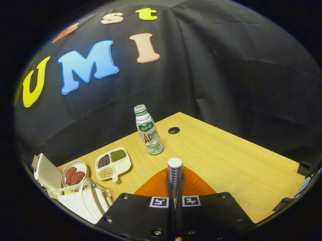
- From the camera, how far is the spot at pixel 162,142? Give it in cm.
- 42.2 cm from the camera.
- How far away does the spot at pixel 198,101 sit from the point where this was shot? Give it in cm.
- 82.3 cm.
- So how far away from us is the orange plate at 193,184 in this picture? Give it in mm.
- I'd say 88 mm.
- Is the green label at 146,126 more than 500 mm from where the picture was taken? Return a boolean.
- false
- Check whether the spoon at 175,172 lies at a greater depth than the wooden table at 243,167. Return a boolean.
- false
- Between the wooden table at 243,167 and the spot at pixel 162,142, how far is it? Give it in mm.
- Somewhere around 306 mm.
